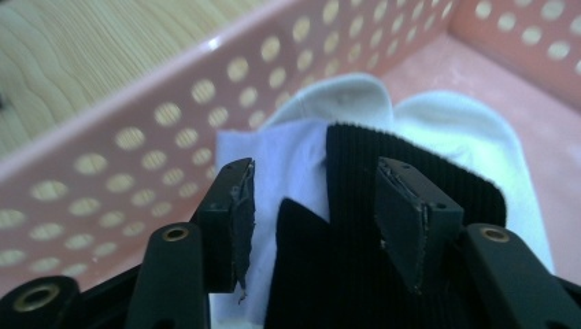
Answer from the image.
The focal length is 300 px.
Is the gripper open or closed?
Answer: It is open.
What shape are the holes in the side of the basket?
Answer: The holes are round.
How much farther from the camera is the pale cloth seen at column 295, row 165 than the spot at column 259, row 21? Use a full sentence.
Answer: The pale cloth seen at column 295, row 165 sits deeper in the scene than the spot at column 259, row 21, by 4.1 centimeters.
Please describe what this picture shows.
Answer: The picture shows the two dark jaws of a gripper over black and pale fabric items, which lie in a pink perforated plastic basket on a light wood-grain surface.
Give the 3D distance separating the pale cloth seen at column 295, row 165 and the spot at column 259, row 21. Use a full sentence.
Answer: The Euclidean distance from the pale cloth seen at column 295, row 165 to the spot at column 259, row 21 measures 6.6 centimeters.
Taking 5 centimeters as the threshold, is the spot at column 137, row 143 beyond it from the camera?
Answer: yes
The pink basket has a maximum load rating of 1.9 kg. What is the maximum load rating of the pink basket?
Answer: The maximum load rating of the pink basket is 1.9 kg.
